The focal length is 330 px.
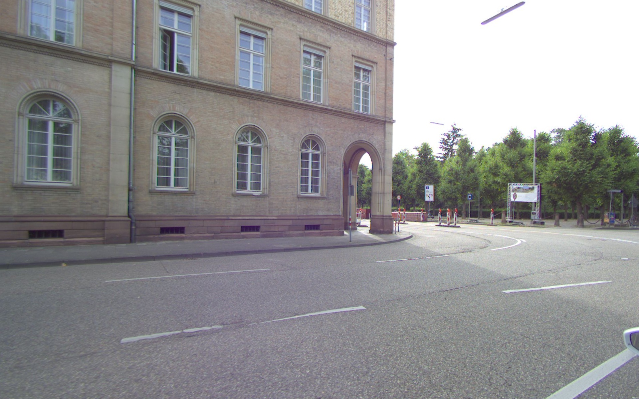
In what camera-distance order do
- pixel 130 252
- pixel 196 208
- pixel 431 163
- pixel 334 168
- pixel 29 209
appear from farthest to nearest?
pixel 431 163
pixel 334 168
pixel 196 208
pixel 29 209
pixel 130 252

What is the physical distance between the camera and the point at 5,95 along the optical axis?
9.52 metres

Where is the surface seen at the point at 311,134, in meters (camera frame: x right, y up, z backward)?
(-0.50, 3.07, -15.48)

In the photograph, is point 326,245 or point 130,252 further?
point 326,245

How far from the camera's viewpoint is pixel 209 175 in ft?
42.4

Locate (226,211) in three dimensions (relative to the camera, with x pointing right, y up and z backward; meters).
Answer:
(-3.88, -0.37, -13.30)

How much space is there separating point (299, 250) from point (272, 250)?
948 millimetres

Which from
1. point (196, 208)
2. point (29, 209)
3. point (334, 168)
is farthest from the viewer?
point (334, 168)

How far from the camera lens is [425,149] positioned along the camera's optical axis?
4968 cm

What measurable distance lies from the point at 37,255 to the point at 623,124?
47.4 m

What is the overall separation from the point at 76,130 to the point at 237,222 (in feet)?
20.0

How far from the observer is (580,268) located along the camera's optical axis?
25.4 ft

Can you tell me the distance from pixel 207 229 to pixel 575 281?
11410mm

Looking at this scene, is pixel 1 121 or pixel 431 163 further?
pixel 431 163

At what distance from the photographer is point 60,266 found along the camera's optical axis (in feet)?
24.3

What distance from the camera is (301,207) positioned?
1515 cm

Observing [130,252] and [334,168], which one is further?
[334,168]

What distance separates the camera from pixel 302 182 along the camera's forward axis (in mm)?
15390

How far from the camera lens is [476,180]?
42.4 m

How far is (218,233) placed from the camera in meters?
13.0

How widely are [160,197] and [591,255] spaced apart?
14545mm

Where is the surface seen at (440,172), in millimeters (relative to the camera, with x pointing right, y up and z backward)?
(19768, 4675, -54586)

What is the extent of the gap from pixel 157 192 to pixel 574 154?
3501 cm
